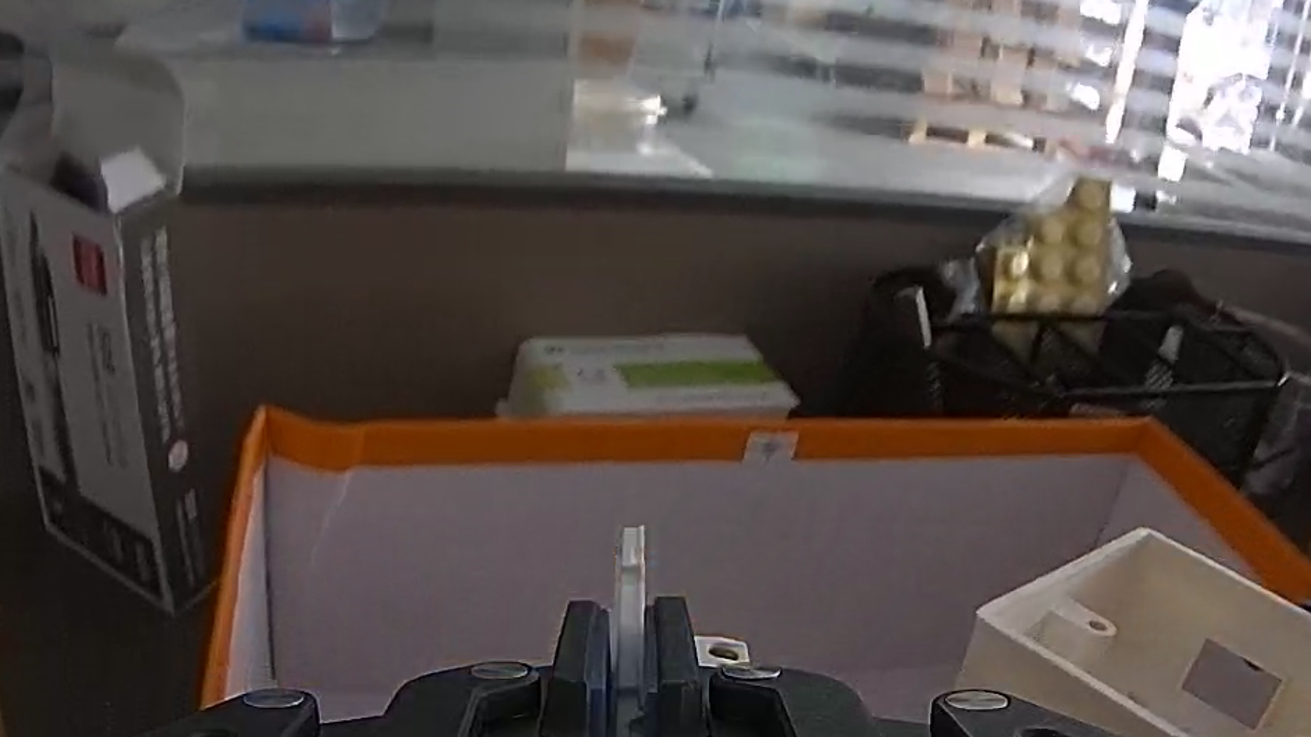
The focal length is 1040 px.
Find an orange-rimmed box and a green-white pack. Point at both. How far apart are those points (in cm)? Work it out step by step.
Orange-rimmed box: pixel (498, 442), depth ≈ 27.6 cm
Green-white pack: pixel (651, 373), depth ≈ 38.5 cm
Difference across the image ≈ 4.6 cm
Depth difference = 38.5 − 27.6 = 10.9 cm
Total distance = √(difference across the image² + depth difference²) = √(4.6² + 10.9²) = 11.8 cm
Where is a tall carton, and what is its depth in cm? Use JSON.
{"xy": [102, 373], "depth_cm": 28.8}
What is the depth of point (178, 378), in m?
0.300
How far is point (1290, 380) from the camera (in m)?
0.445
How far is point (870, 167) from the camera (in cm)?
41.3
